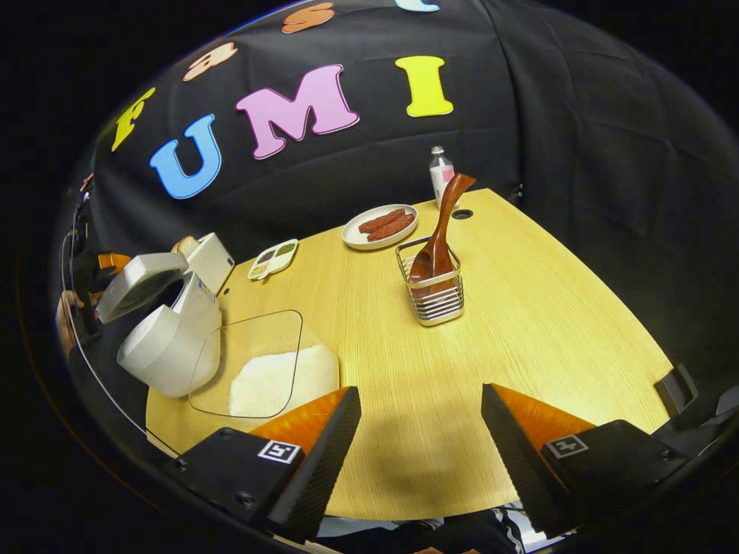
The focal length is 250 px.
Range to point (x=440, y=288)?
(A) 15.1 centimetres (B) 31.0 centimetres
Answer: B
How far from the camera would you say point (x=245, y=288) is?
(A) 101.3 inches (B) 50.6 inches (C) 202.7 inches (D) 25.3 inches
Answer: D
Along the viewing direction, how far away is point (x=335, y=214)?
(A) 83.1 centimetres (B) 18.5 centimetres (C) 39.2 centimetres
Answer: A
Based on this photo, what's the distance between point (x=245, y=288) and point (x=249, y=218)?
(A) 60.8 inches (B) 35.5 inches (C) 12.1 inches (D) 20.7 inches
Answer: C
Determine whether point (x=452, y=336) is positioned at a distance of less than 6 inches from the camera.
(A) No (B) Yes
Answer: A
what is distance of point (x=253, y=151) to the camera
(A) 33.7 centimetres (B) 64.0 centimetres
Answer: B
